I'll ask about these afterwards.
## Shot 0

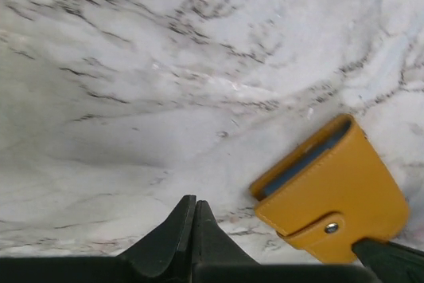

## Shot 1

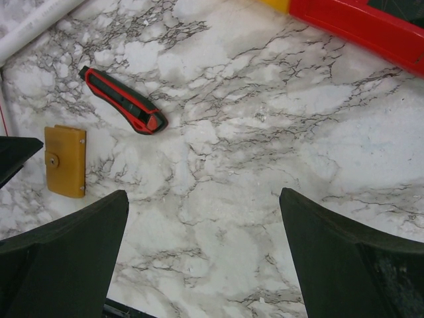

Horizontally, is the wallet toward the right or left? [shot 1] left
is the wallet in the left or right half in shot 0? right
